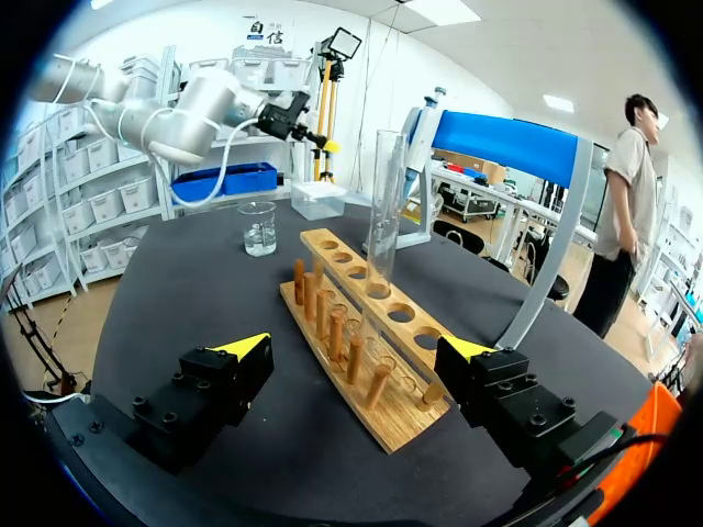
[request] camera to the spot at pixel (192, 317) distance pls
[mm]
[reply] 238mm
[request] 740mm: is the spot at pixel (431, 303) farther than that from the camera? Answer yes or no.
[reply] no
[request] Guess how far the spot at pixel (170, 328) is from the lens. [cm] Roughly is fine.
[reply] 21cm
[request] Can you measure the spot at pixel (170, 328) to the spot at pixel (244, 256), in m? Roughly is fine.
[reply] 0.19m
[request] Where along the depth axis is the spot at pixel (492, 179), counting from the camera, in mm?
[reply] 2826mm
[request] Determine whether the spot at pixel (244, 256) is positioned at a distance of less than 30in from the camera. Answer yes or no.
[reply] yes
